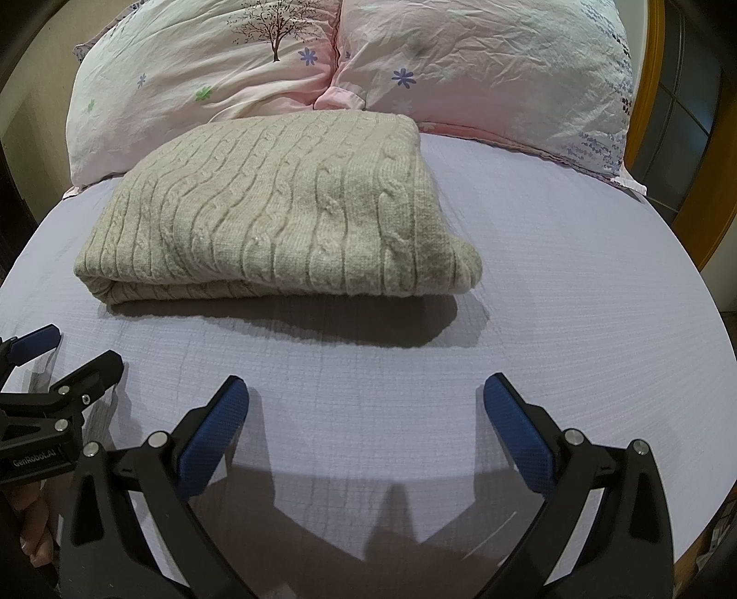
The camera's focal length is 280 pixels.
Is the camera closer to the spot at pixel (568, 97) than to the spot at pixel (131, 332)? no
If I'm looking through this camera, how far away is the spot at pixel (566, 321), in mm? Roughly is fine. 145
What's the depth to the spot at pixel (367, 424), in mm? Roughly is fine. 117
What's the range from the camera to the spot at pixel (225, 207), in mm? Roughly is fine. 118
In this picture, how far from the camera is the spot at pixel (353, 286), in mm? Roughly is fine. 115
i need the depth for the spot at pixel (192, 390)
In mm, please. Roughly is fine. 125
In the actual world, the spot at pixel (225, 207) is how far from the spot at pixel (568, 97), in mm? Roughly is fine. 376
